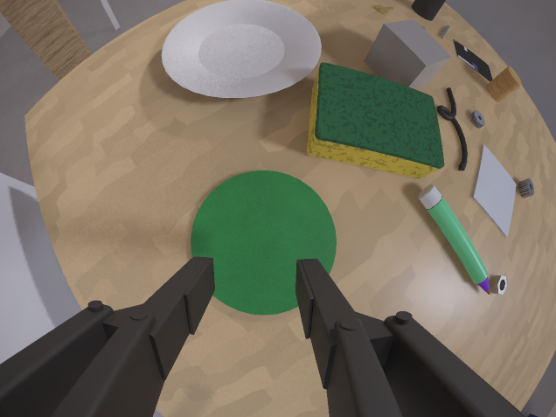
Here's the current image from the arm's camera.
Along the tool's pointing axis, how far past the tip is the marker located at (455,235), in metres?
0.051 metres
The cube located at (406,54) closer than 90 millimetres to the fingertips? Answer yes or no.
no
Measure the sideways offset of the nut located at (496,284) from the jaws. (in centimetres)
right by 24.1 centimetres
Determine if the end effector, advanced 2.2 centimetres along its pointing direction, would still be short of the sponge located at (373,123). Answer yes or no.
yes
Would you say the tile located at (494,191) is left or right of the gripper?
right
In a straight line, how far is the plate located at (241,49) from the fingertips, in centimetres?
20.3 centimetres
